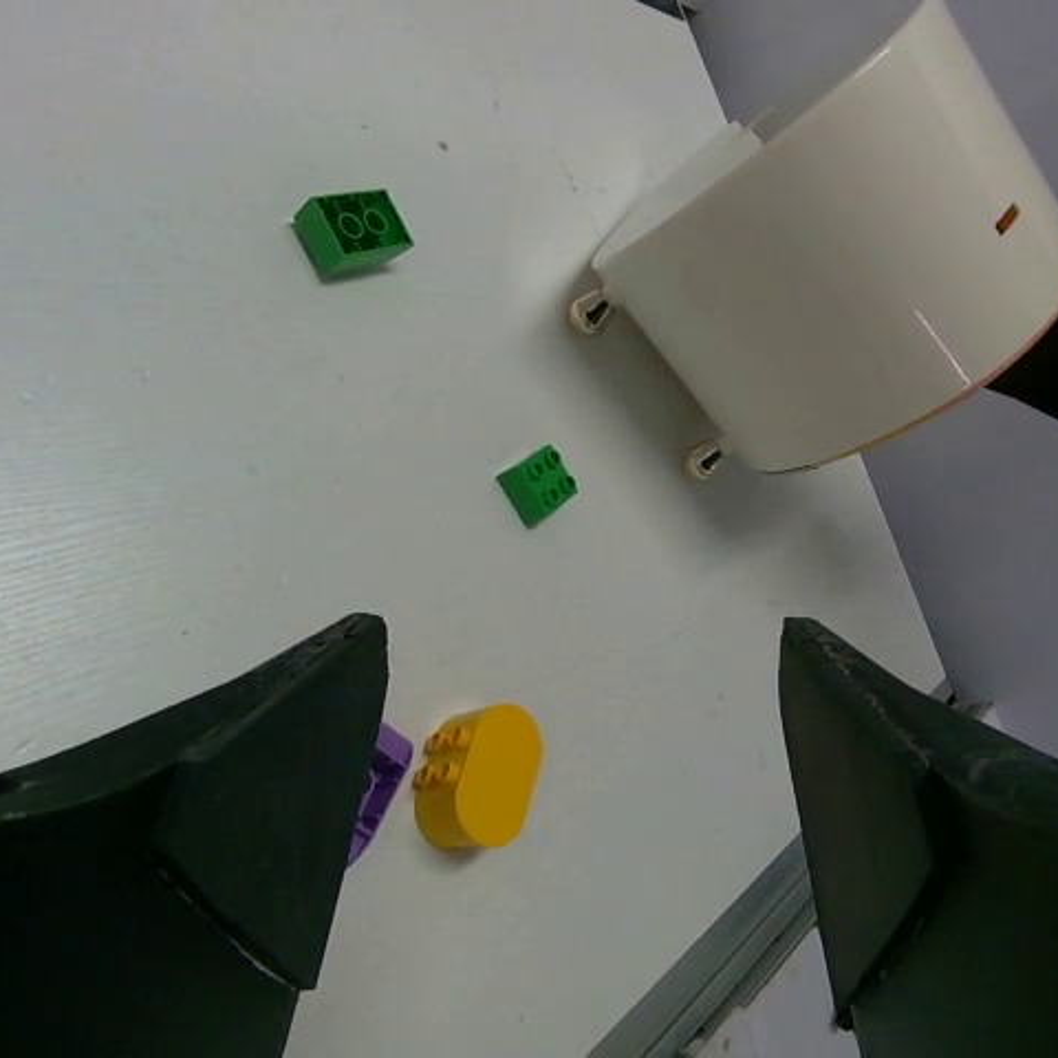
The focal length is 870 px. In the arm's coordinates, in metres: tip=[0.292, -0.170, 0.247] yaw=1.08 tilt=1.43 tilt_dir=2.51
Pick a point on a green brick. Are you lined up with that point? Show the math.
Green brick: pixel (353, 232)
Where the gripper would land, going straight down: (116, 807)
Offset right in the picture ≈ 0.030 m
Offset up in the picture ≈ 0.273 m
Picture right, in the arm's axes = (cos(yaw), sin(yaw)) = (cos(1.08), sin(1.08)) = (0.471, 0.882)
Picture up, in the arm's axes = (-sin(yaw), cos(yaw)) = (-0.882, 0.471)
Move = offset right × picture right + offset up × picture up = 0.030 × (0.471, 0.882) + 0.273 × (-0.882, 0.471) = (-0.227, 0.155) m
New position = tip + move = (0.292, -0.170) + (-0.227, 0.155) = (0.065, -0.015) m
Distance to move = √((-0.227)² + 0.155²) = 0.275 m
Lined up (within 0.02 m)? 0.275 ≥ 0.02, so no
